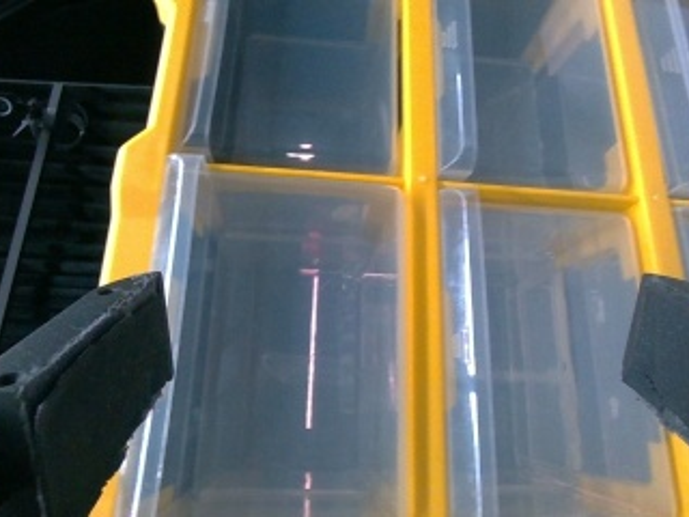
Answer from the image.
Is the surface at (627, 309) farther from the camera than the surface at (3, 210), or is it the other way around?
The surface at (3, 210)
Of the surface at (440, 95) and the surface at (93, 207), which lies nearer to the camera?
The surface at (440, 95)
Report the depth value at the surface at (397, 54). Measure in millimeters.
Approximately 196 mm
